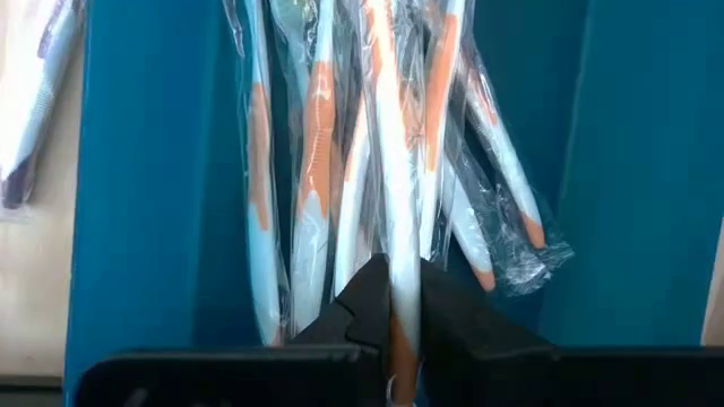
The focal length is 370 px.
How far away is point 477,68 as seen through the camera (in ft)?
0.497

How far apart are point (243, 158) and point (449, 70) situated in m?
0.089

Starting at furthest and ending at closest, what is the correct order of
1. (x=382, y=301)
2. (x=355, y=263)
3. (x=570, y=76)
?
(x=570, y=76), (x=355, y=263), (x=382, y=301)

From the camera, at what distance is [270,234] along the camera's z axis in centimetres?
15.1

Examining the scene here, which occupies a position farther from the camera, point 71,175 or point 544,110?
point 544,110

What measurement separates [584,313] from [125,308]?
173 millimetres

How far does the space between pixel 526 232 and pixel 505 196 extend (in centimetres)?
1.9

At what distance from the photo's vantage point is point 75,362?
0.099 meters

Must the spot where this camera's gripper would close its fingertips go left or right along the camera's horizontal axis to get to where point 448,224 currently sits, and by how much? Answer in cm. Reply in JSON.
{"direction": "right", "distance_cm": 2.5}

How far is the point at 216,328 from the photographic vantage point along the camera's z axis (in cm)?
16.0

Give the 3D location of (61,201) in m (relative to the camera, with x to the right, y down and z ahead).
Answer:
(-0.125, -0.002, 0.149)

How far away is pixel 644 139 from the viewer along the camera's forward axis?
0.137 m

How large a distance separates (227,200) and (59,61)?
83mm

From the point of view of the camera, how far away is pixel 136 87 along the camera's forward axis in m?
0.110

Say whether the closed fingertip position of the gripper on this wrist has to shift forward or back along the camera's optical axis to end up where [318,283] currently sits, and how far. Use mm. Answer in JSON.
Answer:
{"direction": "forward", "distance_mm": 40}

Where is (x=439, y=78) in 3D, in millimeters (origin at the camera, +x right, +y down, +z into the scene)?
(28, -48, 136)

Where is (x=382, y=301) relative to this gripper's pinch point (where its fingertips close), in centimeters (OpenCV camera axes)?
(-0.6, 0.1, -3.4)

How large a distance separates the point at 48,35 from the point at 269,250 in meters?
0.119

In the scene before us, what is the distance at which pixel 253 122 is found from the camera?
14.8cm

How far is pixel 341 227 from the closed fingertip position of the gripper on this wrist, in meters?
0.042

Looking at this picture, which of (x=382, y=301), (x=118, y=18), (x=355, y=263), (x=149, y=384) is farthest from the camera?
(x=355, y=263)

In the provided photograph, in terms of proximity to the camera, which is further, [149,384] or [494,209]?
[494,209]

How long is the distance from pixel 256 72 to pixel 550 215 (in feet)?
0.475

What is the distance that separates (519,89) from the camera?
169mm

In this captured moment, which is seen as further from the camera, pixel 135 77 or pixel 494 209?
pixel 494 209

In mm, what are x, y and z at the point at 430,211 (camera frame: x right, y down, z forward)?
(25, 2, 141)

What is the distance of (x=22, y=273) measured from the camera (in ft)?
0.492
